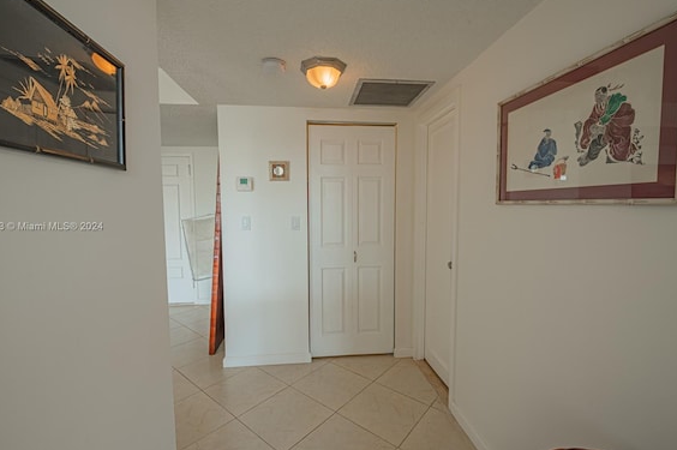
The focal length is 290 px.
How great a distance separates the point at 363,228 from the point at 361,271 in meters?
0.40

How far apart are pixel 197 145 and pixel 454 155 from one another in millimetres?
3279

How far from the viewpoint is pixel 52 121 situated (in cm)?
64

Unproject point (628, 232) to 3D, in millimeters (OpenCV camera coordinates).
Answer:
(888, 23, 892)

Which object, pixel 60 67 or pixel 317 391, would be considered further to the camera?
pixel 317 391

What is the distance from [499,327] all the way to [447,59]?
1507 millimetres

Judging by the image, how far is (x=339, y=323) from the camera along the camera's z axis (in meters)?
2.67

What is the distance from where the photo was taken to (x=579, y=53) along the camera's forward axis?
1.05 meters

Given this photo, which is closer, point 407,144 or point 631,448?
point 631,448

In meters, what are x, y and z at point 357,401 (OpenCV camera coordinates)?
(0.13, 1.29, 2.07)

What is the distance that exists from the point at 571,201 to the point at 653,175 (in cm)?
25

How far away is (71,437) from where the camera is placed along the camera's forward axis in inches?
28.1

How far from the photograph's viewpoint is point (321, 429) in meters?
1.80

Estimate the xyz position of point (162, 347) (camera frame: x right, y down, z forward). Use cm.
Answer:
(-68, 47, 109)

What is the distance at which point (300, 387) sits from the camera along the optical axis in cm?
223

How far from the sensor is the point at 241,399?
2.08m

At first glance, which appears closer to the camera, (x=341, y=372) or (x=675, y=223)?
(x=675, y=223)

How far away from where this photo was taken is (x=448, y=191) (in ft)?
7.18

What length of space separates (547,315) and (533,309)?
0.07 metres

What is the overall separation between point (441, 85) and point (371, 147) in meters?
0.75

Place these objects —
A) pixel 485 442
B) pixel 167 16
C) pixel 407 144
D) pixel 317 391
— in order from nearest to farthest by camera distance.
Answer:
pixel 167 16
pixel 485 442
pixel 317 391
pixel 407 144

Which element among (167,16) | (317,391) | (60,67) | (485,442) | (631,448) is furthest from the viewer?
(317,391)

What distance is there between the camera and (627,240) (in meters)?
0.90
